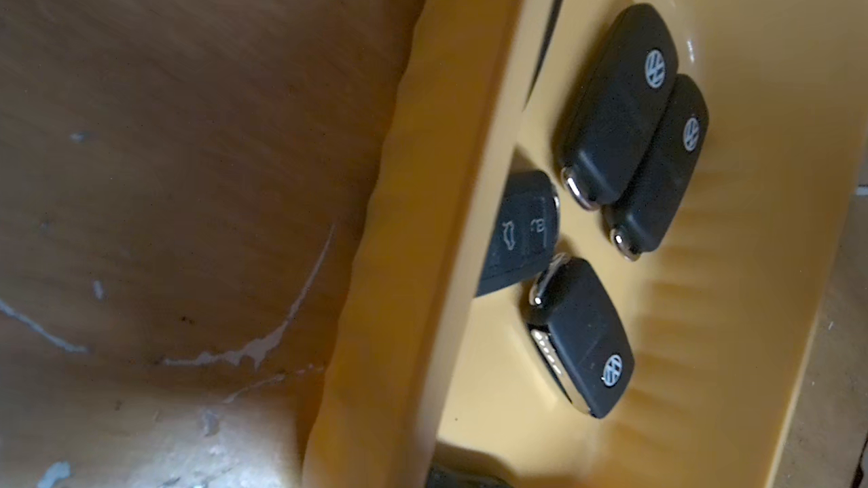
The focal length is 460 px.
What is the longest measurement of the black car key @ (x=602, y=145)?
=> The longest side of the black car key @ (x=602, y=145) is approximately 2.7 in.
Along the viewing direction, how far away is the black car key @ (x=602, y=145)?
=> The camera is separated from the black car key @ (x=602, y=145) by 6.3 in.
